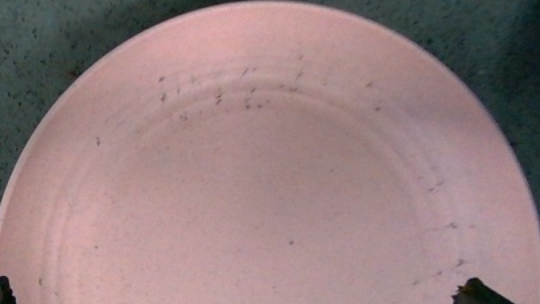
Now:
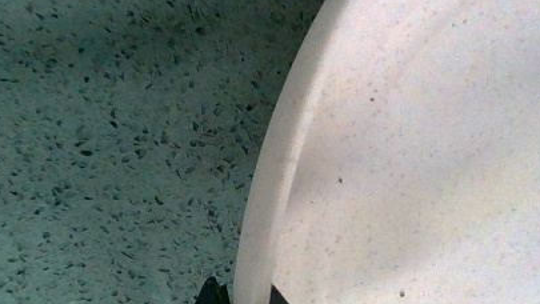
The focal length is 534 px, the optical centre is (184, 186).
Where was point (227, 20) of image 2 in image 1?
out of view
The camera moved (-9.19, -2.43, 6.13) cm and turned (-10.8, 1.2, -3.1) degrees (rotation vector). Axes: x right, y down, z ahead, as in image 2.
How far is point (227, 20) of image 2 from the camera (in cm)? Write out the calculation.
Match in image 1: out of view, so can't triangulate
Estimated depth ≈ 15.1 cm
